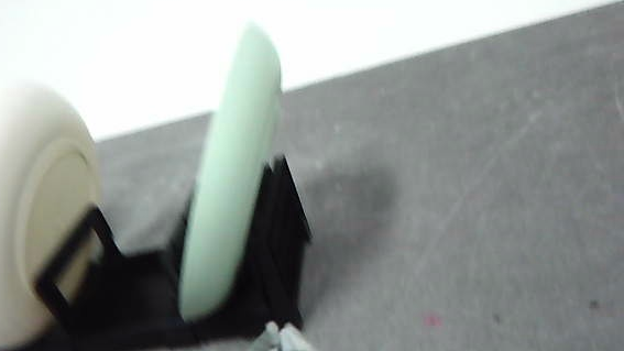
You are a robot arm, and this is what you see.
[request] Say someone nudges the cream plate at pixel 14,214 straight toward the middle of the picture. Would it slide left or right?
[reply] right
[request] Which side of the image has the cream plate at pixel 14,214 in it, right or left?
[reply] left
